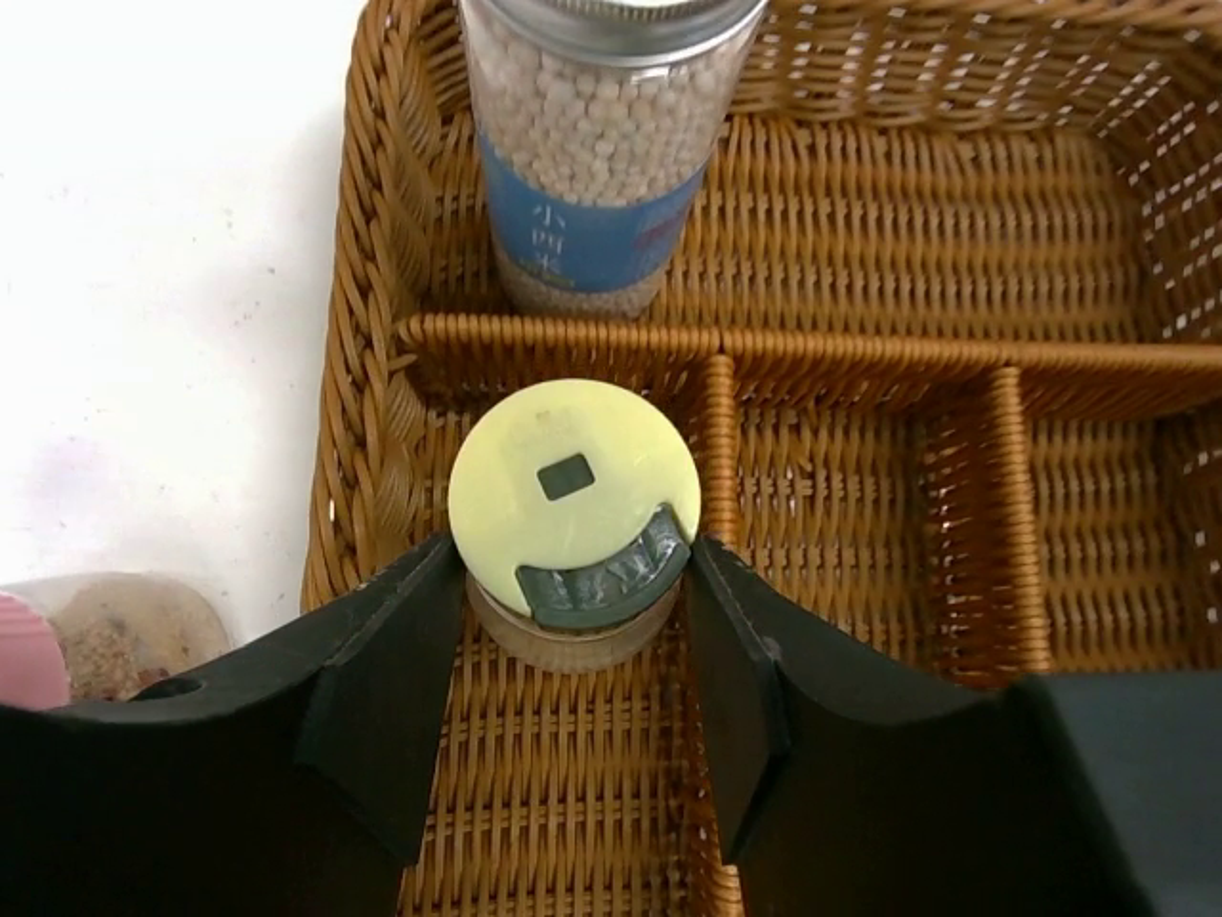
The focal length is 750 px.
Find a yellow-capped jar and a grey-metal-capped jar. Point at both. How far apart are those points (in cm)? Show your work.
Yellow-capped jar: pixel (575, 486), depth ≈ 13.9 cm
Grey-metal-capped jar: pixel (600, 96), depth ≈ 13.3 cm
Difference across the image ≈ 7.0 cm
Depth difference = 13.9 - 13.3 = 0.6 cm
Distance = √(difference across the image² + depth difference²) = √(7.0² + 0.6²) = 7.0 cm
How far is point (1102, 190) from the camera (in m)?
0.276
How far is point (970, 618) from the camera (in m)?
0.225
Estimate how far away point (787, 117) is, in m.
0.275
